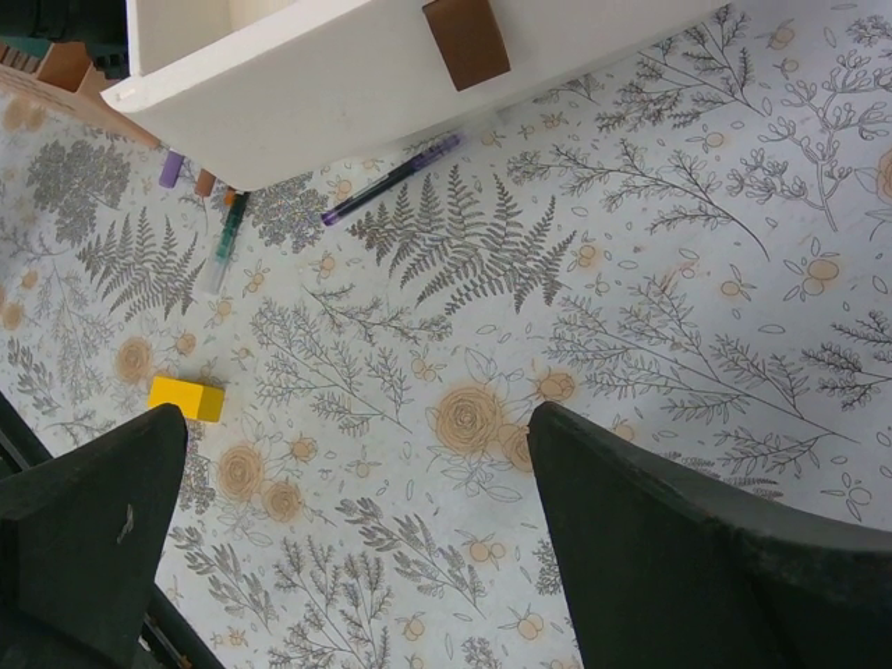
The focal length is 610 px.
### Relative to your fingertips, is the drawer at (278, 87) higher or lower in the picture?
Higher.

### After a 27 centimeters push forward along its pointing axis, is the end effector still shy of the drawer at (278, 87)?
No.

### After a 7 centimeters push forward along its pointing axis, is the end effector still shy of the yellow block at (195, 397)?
Yes.

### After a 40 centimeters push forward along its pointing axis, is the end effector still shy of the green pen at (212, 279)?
No.

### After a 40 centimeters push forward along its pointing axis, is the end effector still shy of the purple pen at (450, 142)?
No.

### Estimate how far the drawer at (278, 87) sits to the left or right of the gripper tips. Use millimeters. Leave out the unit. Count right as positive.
-29

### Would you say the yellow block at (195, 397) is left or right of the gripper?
left

